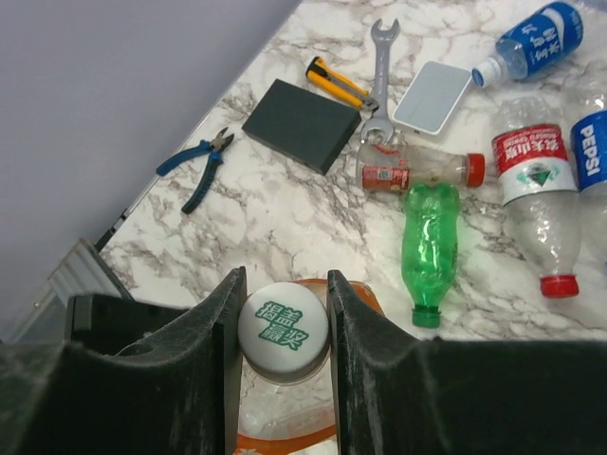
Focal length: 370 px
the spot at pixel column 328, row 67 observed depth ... 59.0 cm.
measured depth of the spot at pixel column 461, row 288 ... 42.6 cm.
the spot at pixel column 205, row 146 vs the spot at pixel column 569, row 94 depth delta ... 18.6 cm.
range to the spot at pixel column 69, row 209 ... 61.3 cm.
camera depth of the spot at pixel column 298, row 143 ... 53.6 cm.
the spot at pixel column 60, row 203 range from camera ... 59.5 cm.
